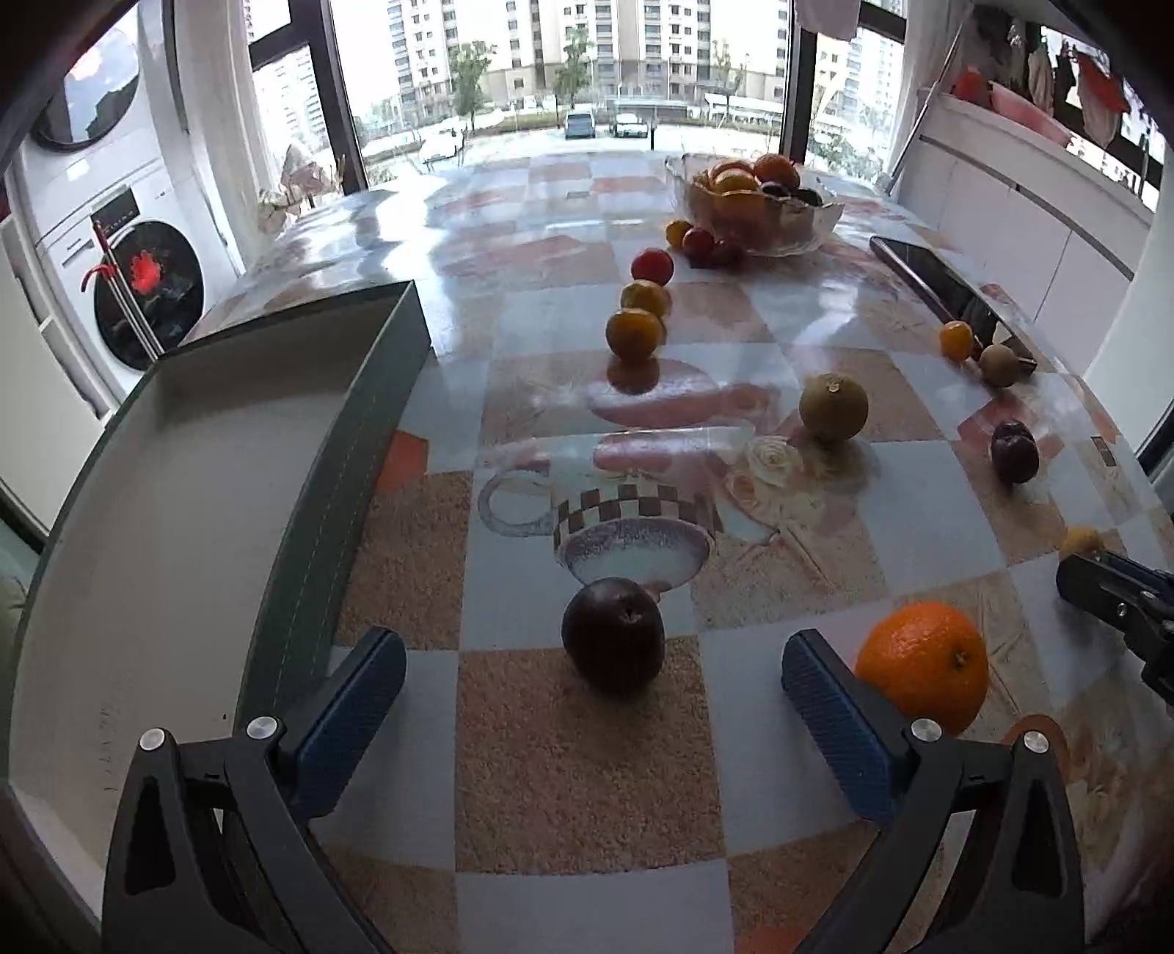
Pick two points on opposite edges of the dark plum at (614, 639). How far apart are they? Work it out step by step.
Actual size ~ 2.3 cm
Edges: (566, 651), (664, 627)
Size in pixels = sqrt((664 - 566)**2 + (651 - 627)**2) = 101 px
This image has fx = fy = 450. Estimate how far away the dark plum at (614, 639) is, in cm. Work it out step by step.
Distance = focal length * actual size / size in pixels = 450 * 2.3 / 101 = 10.2 cm
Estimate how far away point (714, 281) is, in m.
0.229
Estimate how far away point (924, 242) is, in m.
0.305
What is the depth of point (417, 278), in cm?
25.2
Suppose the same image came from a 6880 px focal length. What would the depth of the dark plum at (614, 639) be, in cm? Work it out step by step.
Distance = focal length * actual size / size in pixels = 6880 * 2.3 / 101 = 156.7 cm
